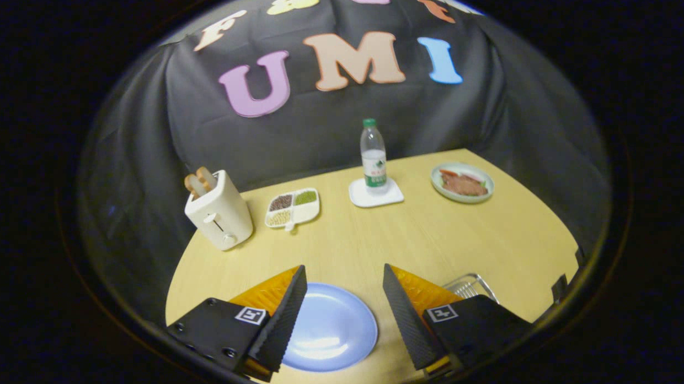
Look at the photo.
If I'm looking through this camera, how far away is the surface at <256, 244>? Close to 40.8 cm.
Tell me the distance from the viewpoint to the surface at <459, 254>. About 27.6 cm from the camera.
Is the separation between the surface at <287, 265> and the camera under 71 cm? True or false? True
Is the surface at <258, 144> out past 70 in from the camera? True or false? False
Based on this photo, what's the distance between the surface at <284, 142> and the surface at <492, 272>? They're about 85.8 cm apart.
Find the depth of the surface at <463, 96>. I'd estimate 63.7 cm.
